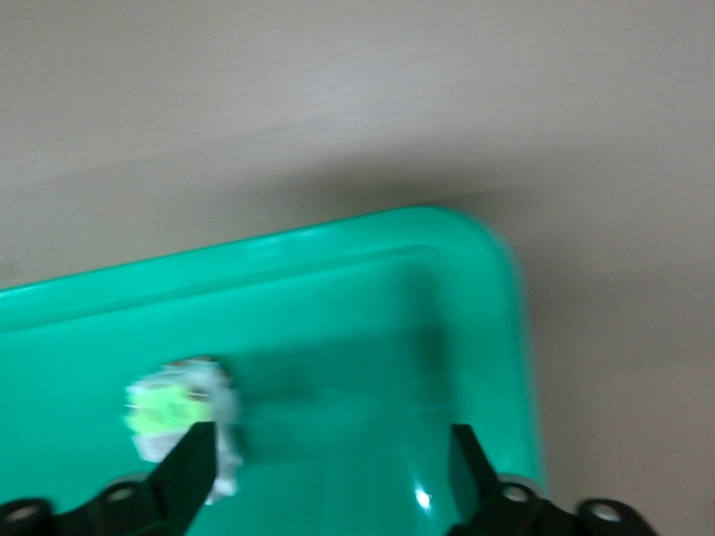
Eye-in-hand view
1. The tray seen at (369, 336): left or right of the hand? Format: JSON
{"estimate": "right"}
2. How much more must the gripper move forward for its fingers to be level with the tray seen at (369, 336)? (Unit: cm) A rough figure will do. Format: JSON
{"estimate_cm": 4}
